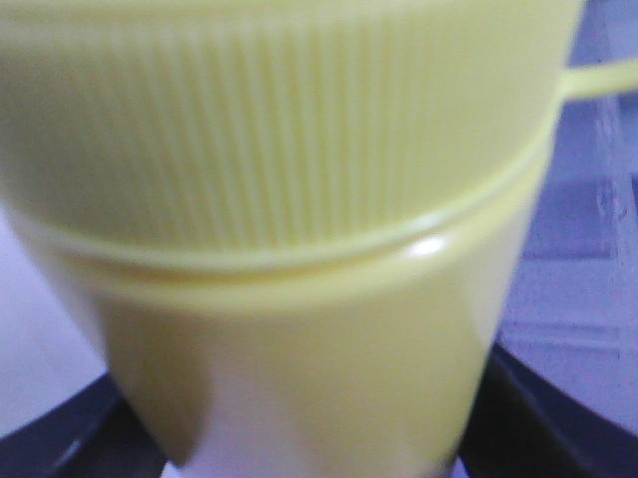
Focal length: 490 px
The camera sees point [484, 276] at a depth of 7.0 cm.
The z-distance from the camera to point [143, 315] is 6.0 cm.
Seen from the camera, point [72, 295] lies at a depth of 6.5 cm.
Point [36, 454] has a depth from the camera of 6.1 cm.
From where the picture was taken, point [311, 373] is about 6.0 cm away.
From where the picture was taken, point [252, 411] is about 6.4 cm away.
